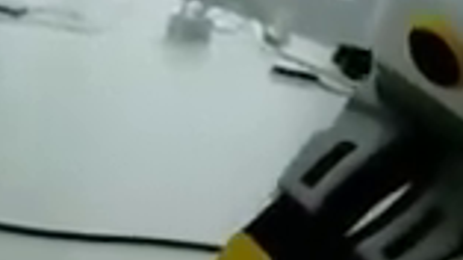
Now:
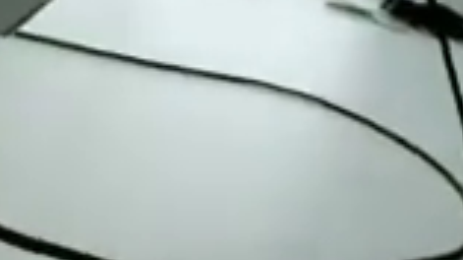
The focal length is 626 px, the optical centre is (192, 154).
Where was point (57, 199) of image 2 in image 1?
out of view
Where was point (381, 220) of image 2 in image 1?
out of view
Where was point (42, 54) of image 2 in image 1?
out of view
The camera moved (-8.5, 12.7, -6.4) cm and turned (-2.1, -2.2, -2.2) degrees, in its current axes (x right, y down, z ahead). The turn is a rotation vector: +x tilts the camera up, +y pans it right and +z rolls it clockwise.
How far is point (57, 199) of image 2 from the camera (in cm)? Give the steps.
Match in image 1: out of view, so can't triangulate
Depth by eye ~ 33.9 cm
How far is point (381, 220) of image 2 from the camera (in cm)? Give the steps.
Match in image 1: out of view, so can't triangulate
Depth by eye ~ 43.7 cm
